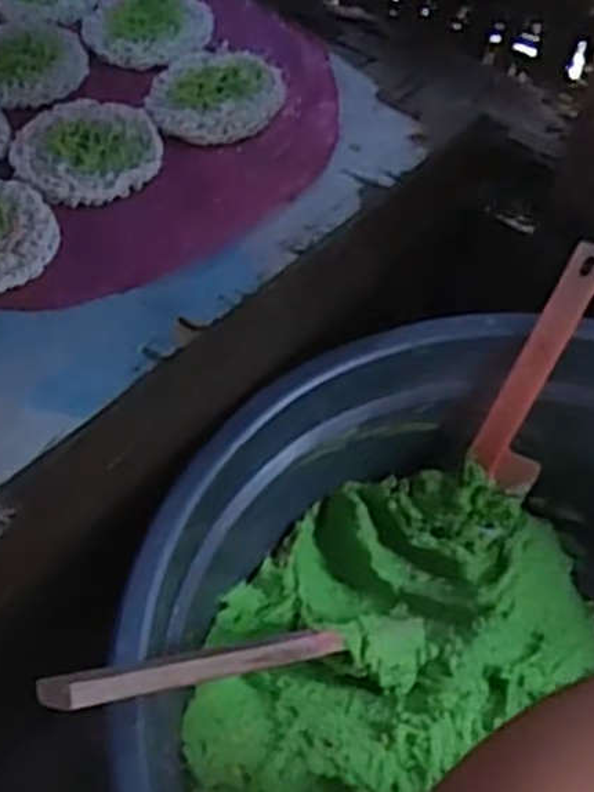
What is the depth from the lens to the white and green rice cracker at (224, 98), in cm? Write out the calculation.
Edges: (144, 100), (287, 95)
Physical size parallel to the image plane ≈ 8.1 cm
Apparent size = √((287 − 144)² + (100 − 95)²) = 143 px
Focal length ≈ 940 px
Distance = focal length × physical size ÷ apparent size = 940 × 8.1 ÷ 143 = 53.2 cm
